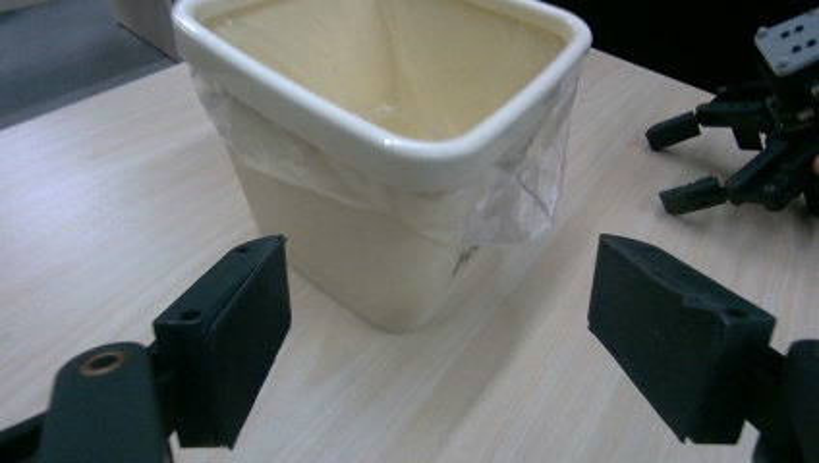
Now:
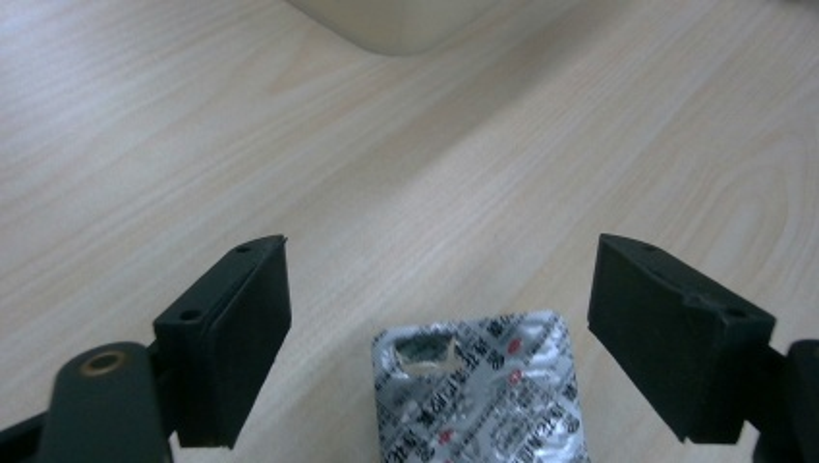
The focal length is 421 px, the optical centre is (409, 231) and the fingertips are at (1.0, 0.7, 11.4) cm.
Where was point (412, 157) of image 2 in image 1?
[428, 443]
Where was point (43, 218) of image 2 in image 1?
out of view
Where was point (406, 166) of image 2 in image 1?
[424, 453]
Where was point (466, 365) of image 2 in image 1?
out of view
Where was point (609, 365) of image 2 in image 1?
out of view
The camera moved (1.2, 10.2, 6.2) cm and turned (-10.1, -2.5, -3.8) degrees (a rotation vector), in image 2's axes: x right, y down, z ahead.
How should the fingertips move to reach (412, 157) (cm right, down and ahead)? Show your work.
In image 1: (428, 443)
Lens distortion: small
Without the rotation = (428, 443) rotated by (10.1, 2.5, 3.8) degrees = (434, 358)
Parallax in y = 358 - 157 = 201 px
Pixels from centre = 358 - 231 = 127 px
Depth = (focal length · move down - pixels from centre · move ahead) / parallax = (421 · 10.2 - 127 · 6.2) / 201 = (4294.2 - 787.4) / 201 = 3506.8 / 201 = 17.4 cm
Right of the camera = (x - centre x) · depth / focal length = (412 - 409) · 17.4 / 421 = 0.1 cm
Down from the camera = (y - centre y) · depth / focal length = (157 - 231) · 17.4 / 421 = -3.1 cm
From the fingertips = (right, down, depth) - fingertips = (0.1, -3.1, 17.4) - (1.0, 0.7, 11.4) = (-0.9, -3.8, 6.0) cm
Would closing now pinch that exact spot? no
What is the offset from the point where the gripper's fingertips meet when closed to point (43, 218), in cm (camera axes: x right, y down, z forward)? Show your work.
In image 1: out of view, so can't triangulate
Depth by eye ≈ 14.6 cm
Right of the camera ≈ -12.9 cm
Down from the camera ≈ -0.5 cm
From the fingertips = (right, down, depth) - fingertips = (-12.9, -0.5, 14.6) - (1.0, 0.7, 11.4) = (-13.9, -1.2, 3.2) cm
Would closing now pinch that exact spot? no
